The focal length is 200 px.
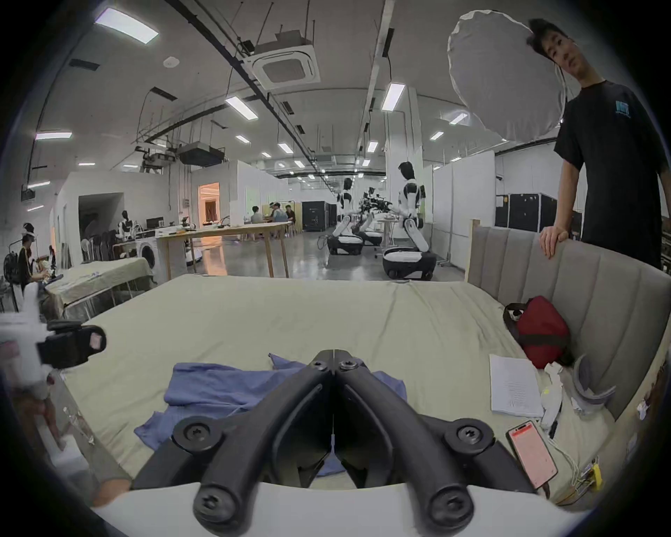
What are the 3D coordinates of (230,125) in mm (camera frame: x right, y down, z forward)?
(-3995, -5442, 5543)

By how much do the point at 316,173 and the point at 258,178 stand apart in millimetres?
2372

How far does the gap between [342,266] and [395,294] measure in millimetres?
2389

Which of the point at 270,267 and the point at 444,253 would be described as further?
the point at 444,253

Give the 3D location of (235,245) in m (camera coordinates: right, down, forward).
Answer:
(-3.318, -0.749, 5.981)

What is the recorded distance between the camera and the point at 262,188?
7.262 meters

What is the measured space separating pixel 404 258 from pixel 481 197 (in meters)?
1.439

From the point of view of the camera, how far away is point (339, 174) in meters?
7.362

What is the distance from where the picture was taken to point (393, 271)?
8.315 feet

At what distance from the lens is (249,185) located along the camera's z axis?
673.9 centimetres

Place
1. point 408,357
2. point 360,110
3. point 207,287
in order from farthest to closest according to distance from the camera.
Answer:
point 360,110, point 207,287, point 408,357

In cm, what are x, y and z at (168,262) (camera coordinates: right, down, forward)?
(-227.7, -8.6, 208.5)

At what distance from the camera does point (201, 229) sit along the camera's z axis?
2013 mm

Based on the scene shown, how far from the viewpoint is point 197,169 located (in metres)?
5.957

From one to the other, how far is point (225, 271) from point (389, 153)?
537.0cm

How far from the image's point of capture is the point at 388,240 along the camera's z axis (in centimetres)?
479.1

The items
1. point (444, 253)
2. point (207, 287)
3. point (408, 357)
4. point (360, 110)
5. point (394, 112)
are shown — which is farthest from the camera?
point (360, 110)

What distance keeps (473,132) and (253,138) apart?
28.855 feet

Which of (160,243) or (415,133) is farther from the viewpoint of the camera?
(415,133)

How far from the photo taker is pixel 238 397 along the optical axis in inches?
13.26

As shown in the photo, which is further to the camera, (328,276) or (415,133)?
(415,133)

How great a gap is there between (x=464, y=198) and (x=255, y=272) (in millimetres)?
3566

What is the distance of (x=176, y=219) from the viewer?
5.901 m
